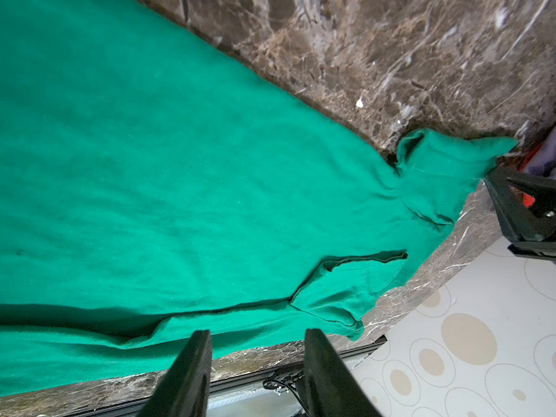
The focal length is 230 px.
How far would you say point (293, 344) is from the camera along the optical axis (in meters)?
0.449

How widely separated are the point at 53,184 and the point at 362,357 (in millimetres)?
868

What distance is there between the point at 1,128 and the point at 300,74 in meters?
0.158

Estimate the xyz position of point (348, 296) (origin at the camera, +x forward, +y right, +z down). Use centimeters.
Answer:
(37.0, 10.6, 12.7)

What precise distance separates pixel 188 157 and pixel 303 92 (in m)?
0.085

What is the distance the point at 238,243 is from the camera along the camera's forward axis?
208 millimetres

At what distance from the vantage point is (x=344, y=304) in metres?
0.379

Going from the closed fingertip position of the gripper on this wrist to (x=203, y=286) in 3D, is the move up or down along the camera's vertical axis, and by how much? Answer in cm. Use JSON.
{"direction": "down", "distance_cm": 2.2}

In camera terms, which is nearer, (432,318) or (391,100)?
(391,100)

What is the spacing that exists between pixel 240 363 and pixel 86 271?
1.084ft

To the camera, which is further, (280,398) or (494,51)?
(280,398)

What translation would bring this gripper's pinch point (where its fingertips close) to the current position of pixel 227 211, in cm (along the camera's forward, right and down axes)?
(8.7, -3.1, -4.8)

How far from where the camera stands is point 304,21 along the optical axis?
0.132 meters

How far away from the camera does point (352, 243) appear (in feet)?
0.951

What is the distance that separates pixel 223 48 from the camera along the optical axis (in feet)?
0.403

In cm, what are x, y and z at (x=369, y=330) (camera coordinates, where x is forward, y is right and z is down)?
(59.9, 22.1, 28.3)

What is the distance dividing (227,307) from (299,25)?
0.832ft

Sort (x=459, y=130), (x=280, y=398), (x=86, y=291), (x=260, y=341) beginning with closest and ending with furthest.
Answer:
(x=86, y=291) → (x=459, y=130) → (x=260, y=341) → (x=280, y=398)

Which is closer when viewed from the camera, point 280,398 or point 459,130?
point 459,130

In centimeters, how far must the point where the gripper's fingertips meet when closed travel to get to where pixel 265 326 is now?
25.6

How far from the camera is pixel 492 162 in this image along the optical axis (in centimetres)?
29.6

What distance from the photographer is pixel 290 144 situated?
6.72 inches

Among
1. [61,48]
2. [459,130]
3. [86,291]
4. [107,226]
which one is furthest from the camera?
[459,130]

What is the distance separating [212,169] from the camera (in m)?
0.156

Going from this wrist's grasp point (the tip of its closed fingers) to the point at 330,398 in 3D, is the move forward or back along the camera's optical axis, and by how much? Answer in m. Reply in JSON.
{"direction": "back", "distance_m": 0.029}

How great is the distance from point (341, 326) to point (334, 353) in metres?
0.396

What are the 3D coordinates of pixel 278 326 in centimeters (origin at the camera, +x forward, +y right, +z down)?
(34.1, -0.1, 16.1)
